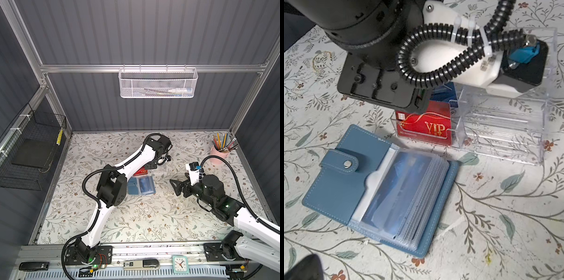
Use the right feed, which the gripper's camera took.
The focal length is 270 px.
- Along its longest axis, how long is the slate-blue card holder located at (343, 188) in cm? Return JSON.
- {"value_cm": 14.9}
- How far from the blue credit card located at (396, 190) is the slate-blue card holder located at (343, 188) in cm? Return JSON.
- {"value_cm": 6.9}
